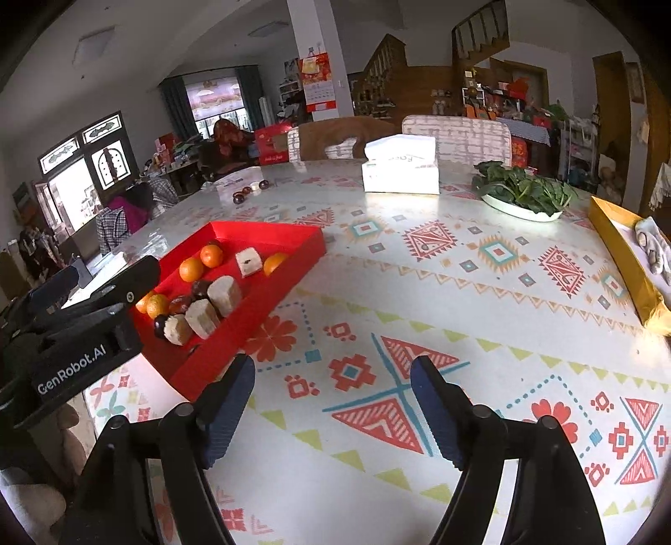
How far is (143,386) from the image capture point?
19.9cm

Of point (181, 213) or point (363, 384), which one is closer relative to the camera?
point (363, 384)

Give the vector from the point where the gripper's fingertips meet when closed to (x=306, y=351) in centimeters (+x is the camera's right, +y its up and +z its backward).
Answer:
(-2.2, -1.6, -8.1)

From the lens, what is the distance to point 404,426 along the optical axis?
14.6cm

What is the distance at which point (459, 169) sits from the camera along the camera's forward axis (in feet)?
1.754

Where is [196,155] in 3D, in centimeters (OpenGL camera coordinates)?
(-195.7, 192.7, -298.6)

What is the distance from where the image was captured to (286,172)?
726 millimetres

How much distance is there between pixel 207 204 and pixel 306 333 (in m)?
0.612

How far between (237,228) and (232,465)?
1.094 ft

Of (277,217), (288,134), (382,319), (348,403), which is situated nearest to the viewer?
(348,403)

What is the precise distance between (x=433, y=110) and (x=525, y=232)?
350.8 centimetres

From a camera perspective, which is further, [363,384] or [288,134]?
[288,134]

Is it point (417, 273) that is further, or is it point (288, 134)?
point (288, 134)

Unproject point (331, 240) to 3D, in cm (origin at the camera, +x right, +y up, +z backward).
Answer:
(-0.1, 6.5, -34.5)

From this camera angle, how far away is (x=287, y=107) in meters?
2.493

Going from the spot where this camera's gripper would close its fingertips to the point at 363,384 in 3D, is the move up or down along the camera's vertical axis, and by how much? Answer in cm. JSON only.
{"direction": "down", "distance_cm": 3.3}

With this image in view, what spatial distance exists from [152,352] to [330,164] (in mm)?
690

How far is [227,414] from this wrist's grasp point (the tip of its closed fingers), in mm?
65

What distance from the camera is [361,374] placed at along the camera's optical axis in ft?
0.605

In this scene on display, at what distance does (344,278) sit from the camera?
0.908ft

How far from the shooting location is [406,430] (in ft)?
0.473

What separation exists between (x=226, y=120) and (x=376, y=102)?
224.3cm

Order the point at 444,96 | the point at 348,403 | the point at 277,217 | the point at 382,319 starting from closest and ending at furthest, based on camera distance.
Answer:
the point at 348,403, the point at 382,319, the point at 277,217, the point at 444,96

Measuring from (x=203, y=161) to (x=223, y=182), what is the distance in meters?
2.932

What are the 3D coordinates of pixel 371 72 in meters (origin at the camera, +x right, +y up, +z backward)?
(0.578, 3.185, -2.765)

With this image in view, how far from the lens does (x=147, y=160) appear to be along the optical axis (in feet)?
11.912

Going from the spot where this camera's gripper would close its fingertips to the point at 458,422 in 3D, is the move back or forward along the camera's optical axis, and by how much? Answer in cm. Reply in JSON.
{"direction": "back", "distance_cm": 6.4}
